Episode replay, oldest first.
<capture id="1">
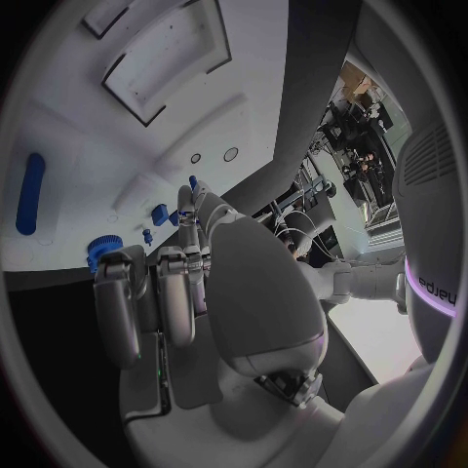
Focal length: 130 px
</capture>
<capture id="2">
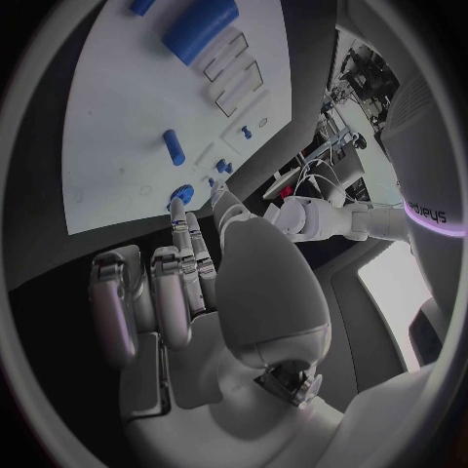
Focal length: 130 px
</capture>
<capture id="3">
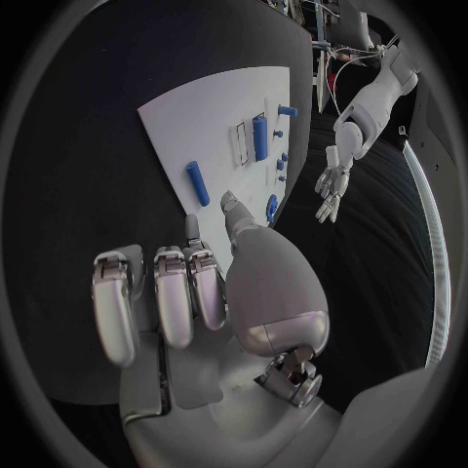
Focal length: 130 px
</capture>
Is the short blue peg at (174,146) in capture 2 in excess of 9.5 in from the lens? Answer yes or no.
no
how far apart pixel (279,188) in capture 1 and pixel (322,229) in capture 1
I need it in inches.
approximately 45.5 in
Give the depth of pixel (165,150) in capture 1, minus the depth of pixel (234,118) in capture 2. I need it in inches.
-3.3 in
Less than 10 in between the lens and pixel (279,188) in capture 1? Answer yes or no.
no
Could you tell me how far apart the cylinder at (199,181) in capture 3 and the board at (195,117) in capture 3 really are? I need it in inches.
approximately 2.5 in
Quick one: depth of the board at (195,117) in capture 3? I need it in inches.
approximately 5.1 in
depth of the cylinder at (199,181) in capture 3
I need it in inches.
approximately 5.9 in
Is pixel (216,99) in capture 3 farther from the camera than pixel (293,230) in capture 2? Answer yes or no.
no
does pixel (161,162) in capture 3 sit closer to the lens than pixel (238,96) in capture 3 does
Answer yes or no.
yes
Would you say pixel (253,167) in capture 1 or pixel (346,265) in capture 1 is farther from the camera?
pixel (346,265) in capture 1
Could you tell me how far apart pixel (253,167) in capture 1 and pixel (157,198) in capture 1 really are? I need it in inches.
approximately 6.9 in
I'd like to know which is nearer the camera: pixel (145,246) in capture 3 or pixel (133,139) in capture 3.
pixel (133,139) in capture 3
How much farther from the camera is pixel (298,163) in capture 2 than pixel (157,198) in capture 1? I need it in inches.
50.6 in
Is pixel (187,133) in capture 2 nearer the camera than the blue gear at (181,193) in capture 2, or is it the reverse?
pixel (187,133) in capture 2
